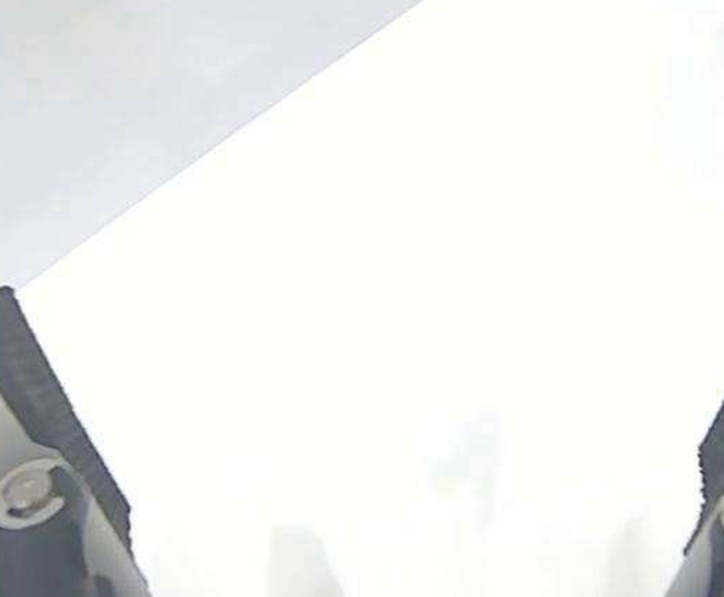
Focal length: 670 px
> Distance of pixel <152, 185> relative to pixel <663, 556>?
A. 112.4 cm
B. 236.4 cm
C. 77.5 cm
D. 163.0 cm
A
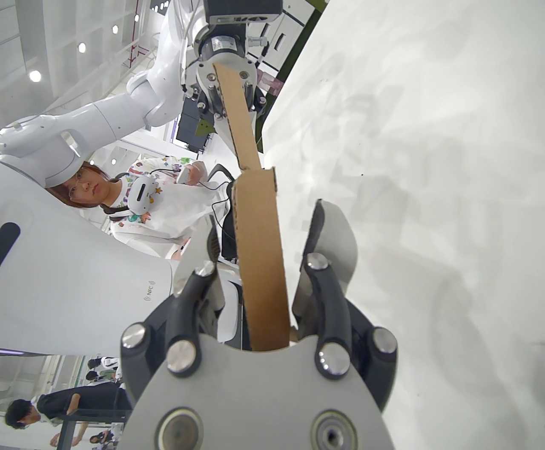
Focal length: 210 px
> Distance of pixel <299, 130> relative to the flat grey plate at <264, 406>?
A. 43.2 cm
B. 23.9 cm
A
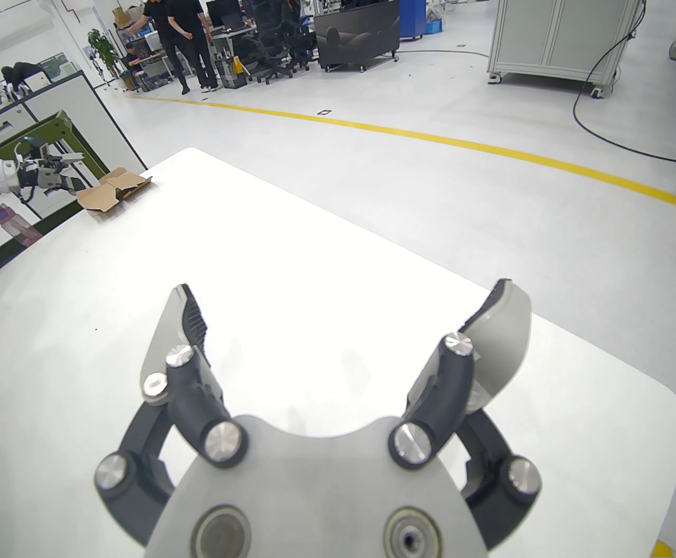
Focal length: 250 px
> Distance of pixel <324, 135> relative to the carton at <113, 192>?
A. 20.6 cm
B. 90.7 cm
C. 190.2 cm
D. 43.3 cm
C
